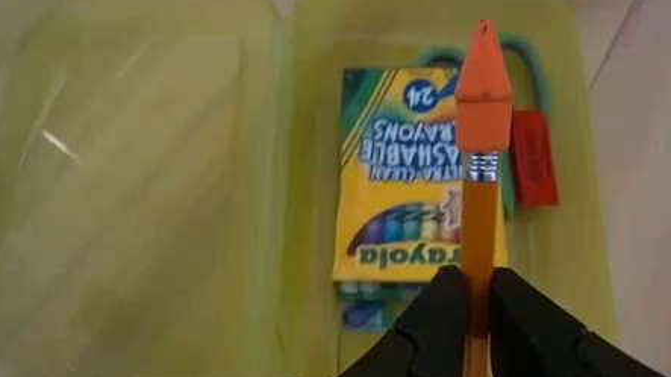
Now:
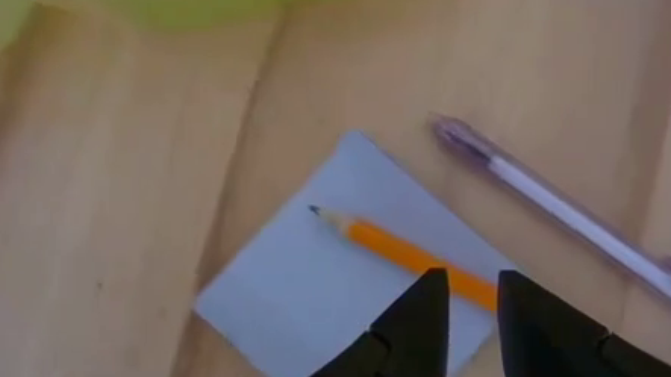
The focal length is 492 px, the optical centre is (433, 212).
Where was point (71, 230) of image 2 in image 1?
out of view
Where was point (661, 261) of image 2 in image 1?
out of view
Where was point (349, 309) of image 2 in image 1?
out of view
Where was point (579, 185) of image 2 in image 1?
out of view
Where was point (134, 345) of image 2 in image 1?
out of view
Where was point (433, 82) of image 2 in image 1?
out of view
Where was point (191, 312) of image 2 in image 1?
out of view
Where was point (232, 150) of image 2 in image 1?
out of view
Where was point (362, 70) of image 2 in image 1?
out of view
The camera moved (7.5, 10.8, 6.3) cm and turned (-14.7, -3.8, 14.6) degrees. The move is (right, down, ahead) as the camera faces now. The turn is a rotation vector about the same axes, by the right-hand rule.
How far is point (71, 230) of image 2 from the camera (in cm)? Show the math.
Match in image 1: out of view, so can't triangulate
Estimated depth ~ 15.6 cm
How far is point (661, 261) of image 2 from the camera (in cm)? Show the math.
Match in image 1: out of view, so can't triangulate
Estimated depth ~ 16.0 cm
